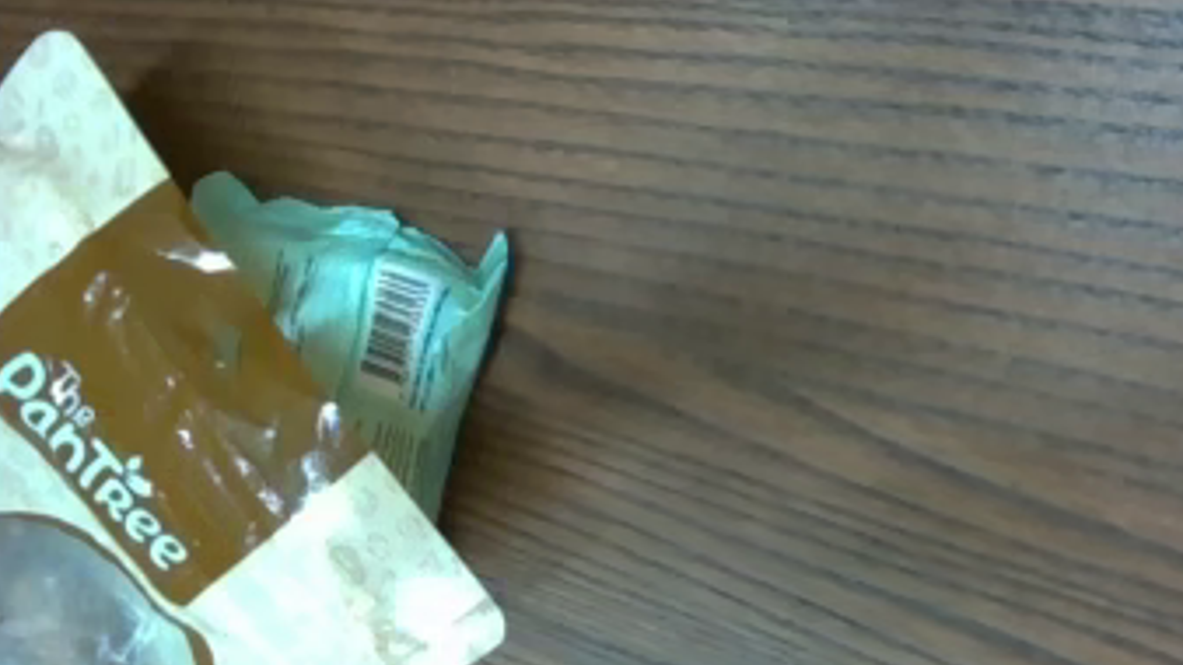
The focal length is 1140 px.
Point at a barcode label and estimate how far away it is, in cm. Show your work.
Pixel: (404, 299)
Edge pixels: (382, 382), (410, 270)
Size in the image = √((410 − 382)² + (382 − 270)²) = 115 px
Physical size ≈ 2.6 cm
Distance = focal length × physical size / size in the image = 1140 × 2.6 / 115 = 25.8 cm
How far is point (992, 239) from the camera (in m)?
0.229
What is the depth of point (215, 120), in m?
0.279
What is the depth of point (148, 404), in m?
0.223
